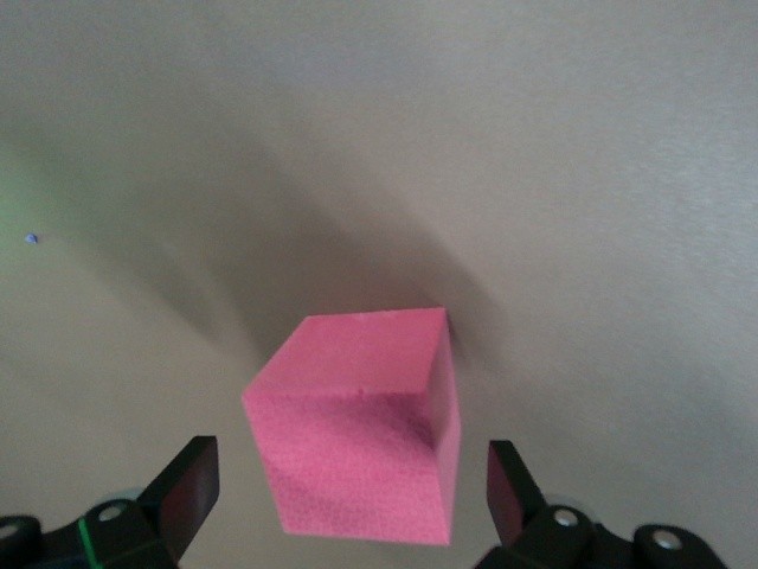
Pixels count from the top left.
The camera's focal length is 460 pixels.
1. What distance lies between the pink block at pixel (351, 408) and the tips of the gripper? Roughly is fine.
4 centimeters
